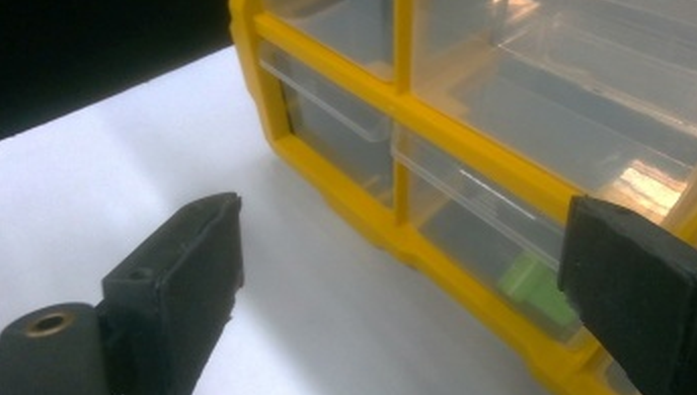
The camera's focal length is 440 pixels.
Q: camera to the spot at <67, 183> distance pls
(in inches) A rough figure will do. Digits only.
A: 14
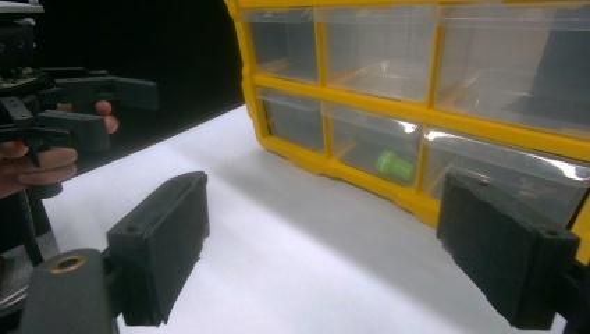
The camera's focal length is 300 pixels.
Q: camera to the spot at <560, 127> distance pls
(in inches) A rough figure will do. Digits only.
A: 8
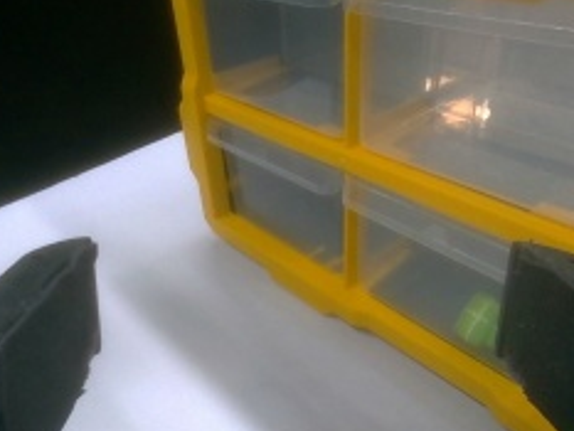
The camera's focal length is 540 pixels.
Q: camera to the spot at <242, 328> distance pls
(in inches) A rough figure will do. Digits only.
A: 13
